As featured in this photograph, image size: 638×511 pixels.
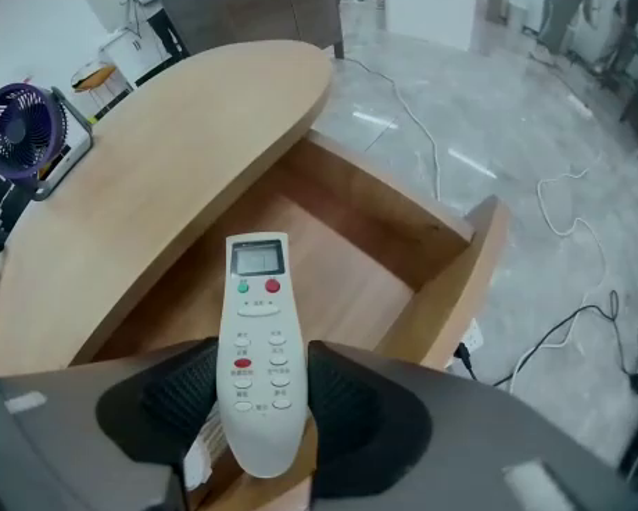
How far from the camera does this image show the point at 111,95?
1.412 m

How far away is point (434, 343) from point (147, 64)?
10.895 ft

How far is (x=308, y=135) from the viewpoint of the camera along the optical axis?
0.597 ft

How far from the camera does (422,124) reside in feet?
2.505

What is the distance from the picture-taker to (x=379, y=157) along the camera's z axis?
70.7 cm

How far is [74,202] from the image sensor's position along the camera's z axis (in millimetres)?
135

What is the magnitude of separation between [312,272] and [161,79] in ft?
1.470

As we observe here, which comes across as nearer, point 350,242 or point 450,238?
point 450,238

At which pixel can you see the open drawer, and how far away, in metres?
(444, 286), 0.156 metres

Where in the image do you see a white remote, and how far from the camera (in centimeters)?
(258, 336), 9.2 centimeters

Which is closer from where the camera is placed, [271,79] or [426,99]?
[271,79]

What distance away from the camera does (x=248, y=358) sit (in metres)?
0.086

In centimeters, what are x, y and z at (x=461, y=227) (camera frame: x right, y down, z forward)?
(11.2, -2.0, 15.6)

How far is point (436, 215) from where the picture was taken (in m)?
0.159

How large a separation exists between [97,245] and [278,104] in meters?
0.190

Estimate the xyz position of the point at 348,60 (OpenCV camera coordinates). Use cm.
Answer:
(26.2, -122.3, 105.4)

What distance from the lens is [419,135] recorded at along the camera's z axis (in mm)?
740

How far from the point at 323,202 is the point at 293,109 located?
0.107 m

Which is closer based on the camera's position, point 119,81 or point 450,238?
point 450,238
